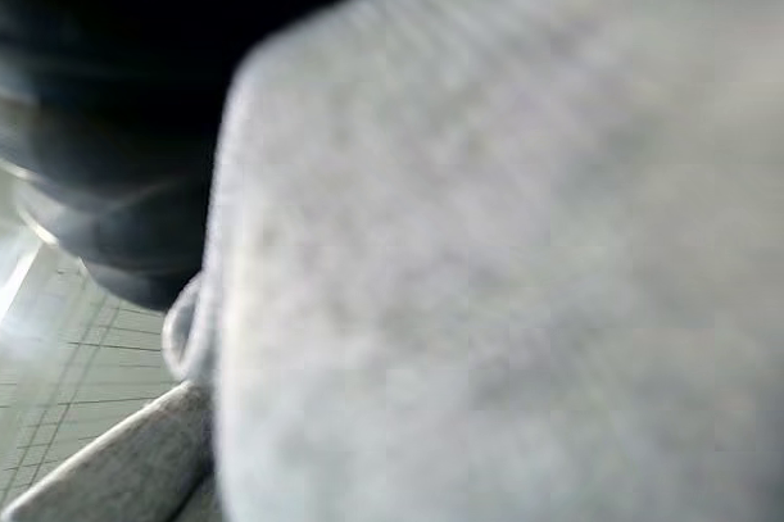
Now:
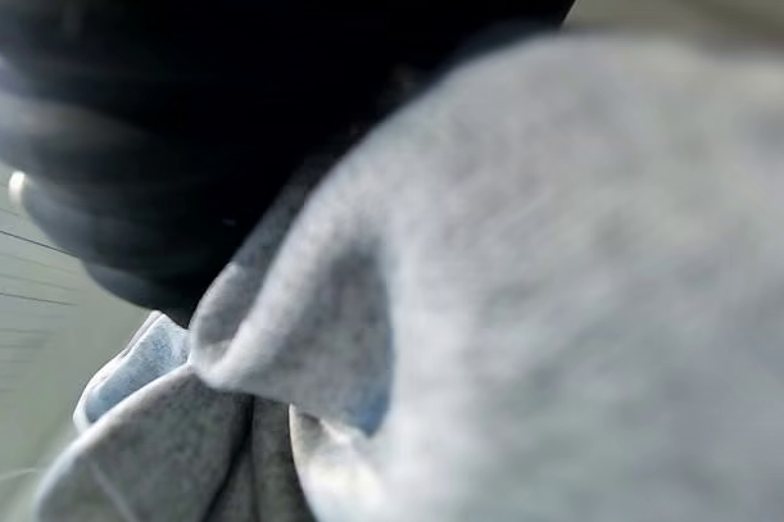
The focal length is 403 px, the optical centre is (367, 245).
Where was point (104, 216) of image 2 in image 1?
on the gripper
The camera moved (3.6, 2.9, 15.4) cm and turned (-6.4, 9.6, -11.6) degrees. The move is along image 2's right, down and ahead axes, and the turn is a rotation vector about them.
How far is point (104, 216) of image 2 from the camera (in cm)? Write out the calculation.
In image 1: it moves with the camera, so can't triangulate
Depth by eye ≈ 7.1 cm
